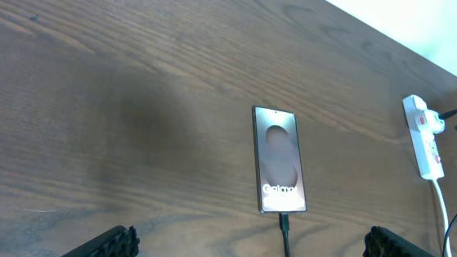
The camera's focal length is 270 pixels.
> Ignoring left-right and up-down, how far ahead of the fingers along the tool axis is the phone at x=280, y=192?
24.4 centimetres from the fingertips.
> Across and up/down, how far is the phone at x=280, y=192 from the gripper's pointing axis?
Shift 4.2 centimetres right and 15.3 centimetres down.
